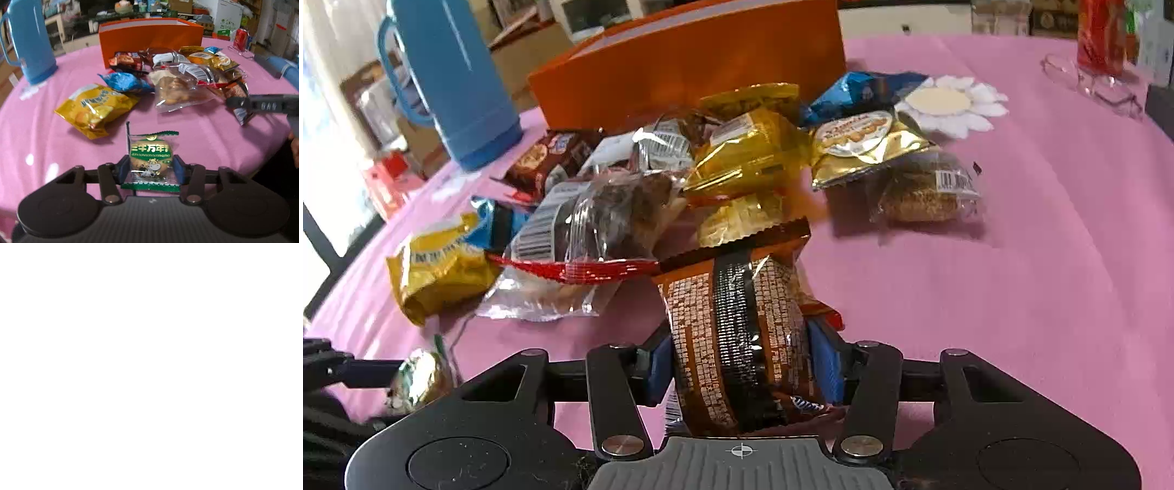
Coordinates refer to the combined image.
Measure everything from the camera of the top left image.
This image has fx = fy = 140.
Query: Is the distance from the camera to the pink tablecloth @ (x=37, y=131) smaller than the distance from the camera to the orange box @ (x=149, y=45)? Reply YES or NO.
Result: YES.
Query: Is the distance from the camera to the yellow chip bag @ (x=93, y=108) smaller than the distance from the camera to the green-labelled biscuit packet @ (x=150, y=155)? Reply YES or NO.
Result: NO.
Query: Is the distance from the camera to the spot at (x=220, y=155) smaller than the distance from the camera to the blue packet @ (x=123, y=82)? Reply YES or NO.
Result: YES.
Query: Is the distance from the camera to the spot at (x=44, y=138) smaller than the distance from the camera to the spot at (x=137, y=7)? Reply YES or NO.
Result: YES.
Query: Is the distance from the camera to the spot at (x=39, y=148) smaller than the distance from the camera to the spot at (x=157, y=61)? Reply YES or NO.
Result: YES.
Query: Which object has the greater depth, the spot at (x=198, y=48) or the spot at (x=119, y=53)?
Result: The spot at (x=198, y=48) sits farther back.
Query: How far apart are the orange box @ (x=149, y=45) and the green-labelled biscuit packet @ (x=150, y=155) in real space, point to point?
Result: Around 28.9 cm.
